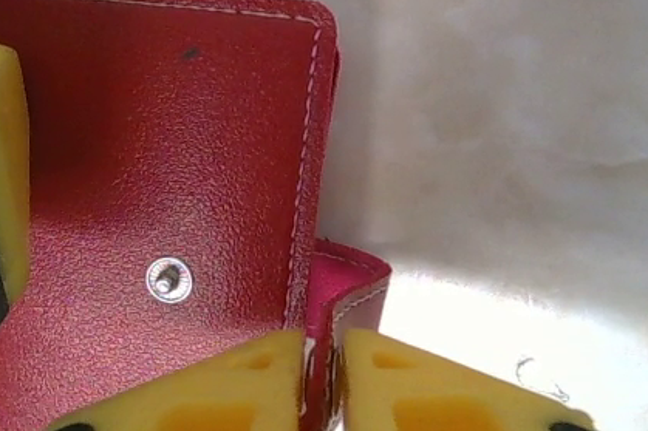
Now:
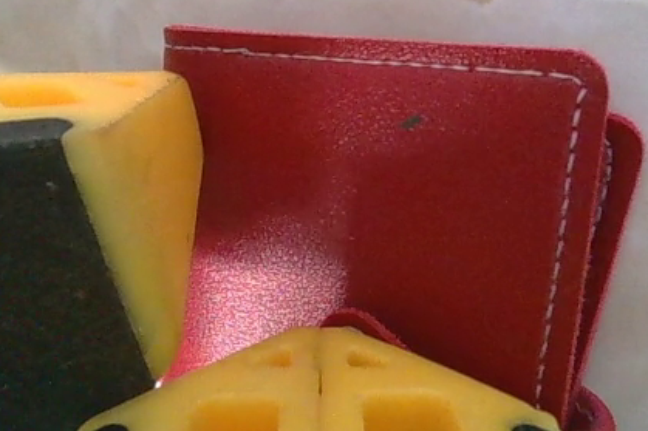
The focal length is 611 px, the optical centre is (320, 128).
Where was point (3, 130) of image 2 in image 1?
moved
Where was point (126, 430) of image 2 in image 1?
on the gripper
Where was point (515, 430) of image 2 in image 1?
on the gripper
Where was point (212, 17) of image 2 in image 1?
out of view
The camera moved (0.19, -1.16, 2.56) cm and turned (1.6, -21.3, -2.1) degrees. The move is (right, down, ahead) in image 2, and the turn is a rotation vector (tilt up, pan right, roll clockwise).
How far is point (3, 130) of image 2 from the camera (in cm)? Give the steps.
In image 1: it moved, so can't triangulate
Depth ≈ 5.5 cm
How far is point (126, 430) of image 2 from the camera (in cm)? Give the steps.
In image 1: it moves with the camera, so can't triangulate
Depth ≈ 6.3 cm
